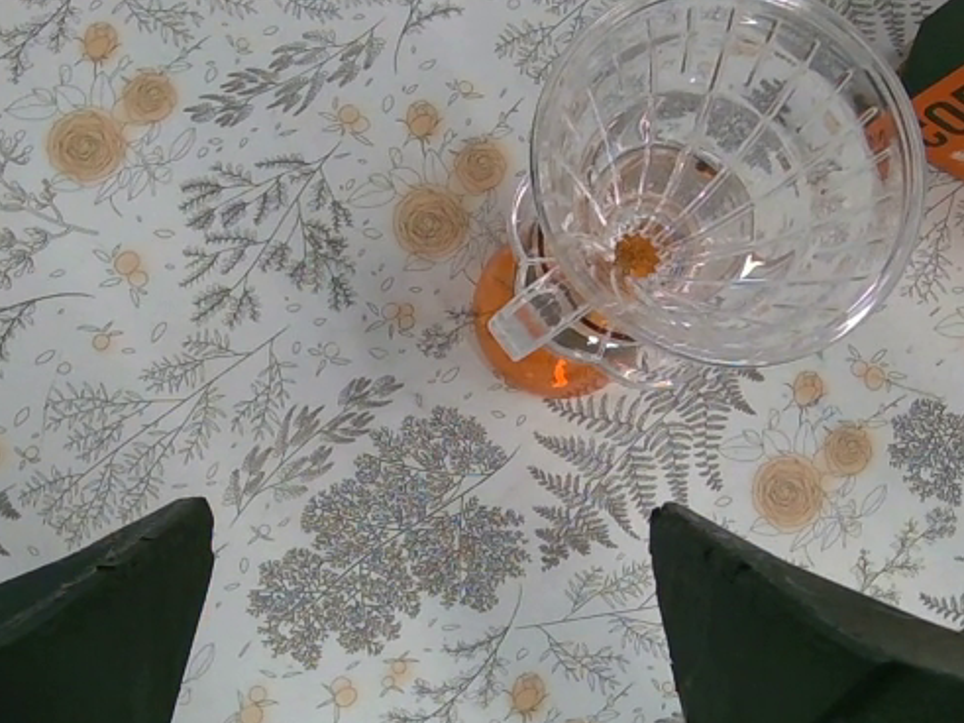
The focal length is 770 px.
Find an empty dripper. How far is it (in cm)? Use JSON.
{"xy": [699, 179], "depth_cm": 25.2}
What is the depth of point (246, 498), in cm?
38.8
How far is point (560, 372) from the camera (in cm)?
37.0
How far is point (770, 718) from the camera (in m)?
0.10
